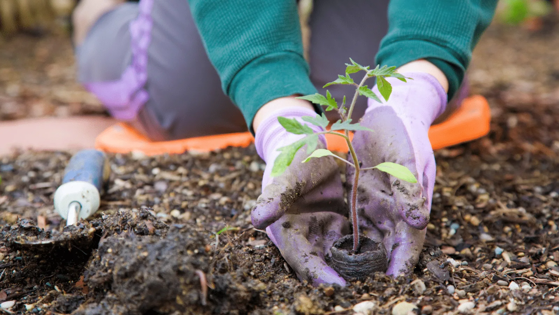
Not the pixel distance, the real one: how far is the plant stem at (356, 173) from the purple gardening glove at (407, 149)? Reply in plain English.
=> The 3D distance between the plant stem at (356, 173) and the purple gardening glove at (407, 149) comes to 79 millimeters.
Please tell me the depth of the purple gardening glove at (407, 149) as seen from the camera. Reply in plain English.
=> From where the picture was taken, the purple gardening glove at (407, 149) is about 555 millimeters away.
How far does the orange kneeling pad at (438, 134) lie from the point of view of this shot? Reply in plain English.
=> Looking through the camera, the orange kneeling pad at (438, 134) is about 838 millimeters away.
